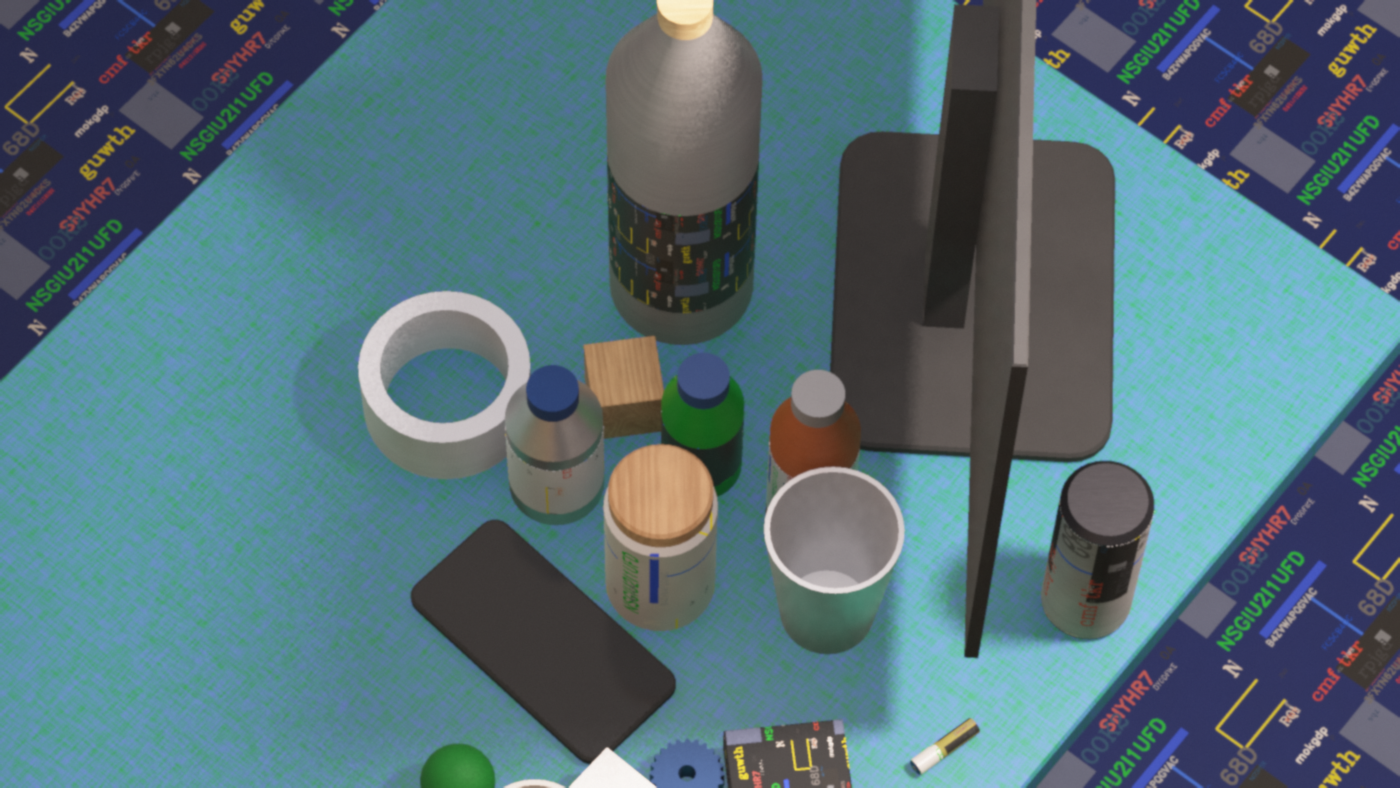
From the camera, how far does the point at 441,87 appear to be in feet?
8.441

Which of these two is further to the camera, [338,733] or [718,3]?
[718,3]

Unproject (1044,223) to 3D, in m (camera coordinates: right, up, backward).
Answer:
(0.211, 0.104, -2.520)

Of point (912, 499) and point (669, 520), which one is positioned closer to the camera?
point (669, 520)

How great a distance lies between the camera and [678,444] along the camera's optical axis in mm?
2387

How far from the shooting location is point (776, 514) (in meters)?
2.326

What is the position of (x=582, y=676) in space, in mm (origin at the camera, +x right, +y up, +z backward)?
(-68, -163, -2378)

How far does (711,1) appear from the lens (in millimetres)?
2235

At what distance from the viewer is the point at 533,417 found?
7.706ft

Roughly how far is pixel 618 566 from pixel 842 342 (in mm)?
231

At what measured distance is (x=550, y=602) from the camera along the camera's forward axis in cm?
240.0

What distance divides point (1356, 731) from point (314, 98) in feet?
3.702

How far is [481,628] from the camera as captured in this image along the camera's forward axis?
2392mm

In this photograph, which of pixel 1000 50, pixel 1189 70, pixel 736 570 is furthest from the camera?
pixel 1189 70

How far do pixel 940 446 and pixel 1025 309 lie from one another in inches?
17.59

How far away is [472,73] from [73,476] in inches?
14.35

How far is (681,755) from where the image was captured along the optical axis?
234.5 cm
